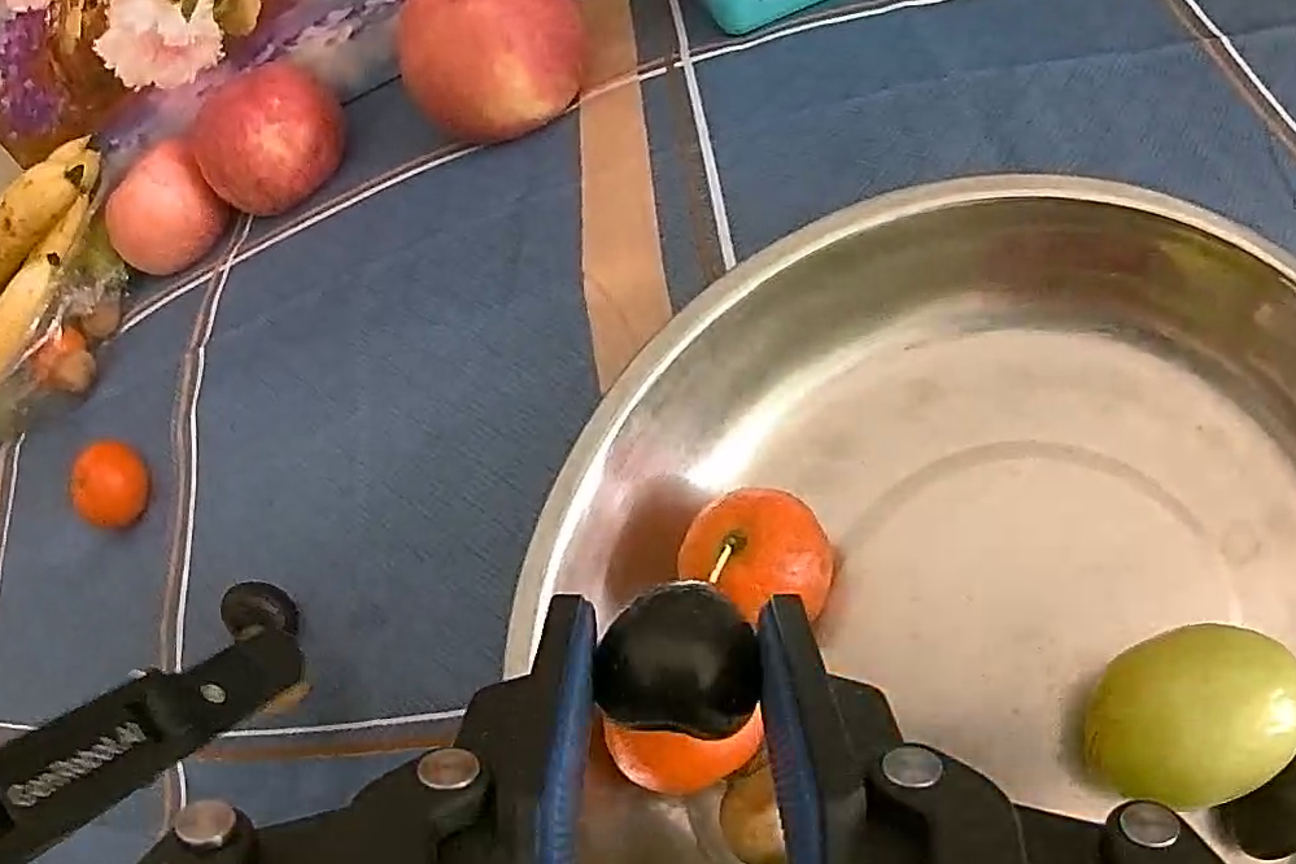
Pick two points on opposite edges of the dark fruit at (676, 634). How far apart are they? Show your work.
Real size: about 2.3 cm
Opposite edges: (676, 581), (676, 731)
Size in the image = 731 - 581 = 150 px
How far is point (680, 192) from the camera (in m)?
0.25
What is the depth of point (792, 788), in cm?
8.4
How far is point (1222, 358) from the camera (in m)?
0.16
